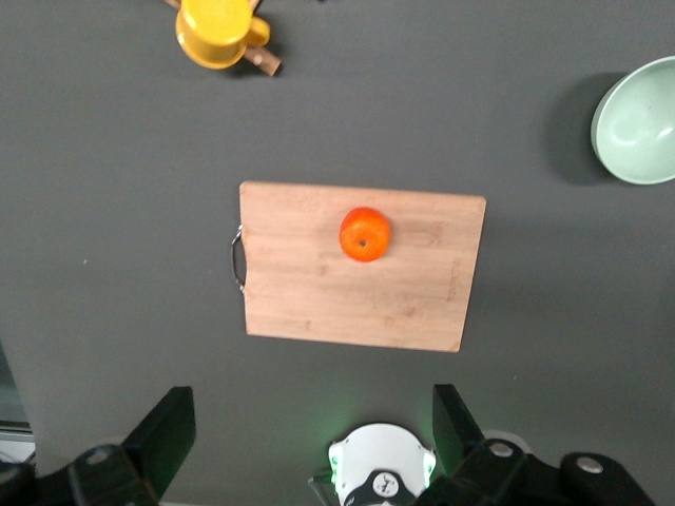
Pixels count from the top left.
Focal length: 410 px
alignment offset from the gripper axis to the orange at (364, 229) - 0.039 m right, then 0.067 m up
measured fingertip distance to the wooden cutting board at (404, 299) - 0.444 m
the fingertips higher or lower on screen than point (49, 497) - higher
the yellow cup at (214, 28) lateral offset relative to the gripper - 0.115 m left
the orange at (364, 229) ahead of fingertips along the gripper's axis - 0.349 m
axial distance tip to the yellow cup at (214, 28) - 0.263 m
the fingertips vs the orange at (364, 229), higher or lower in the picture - lower
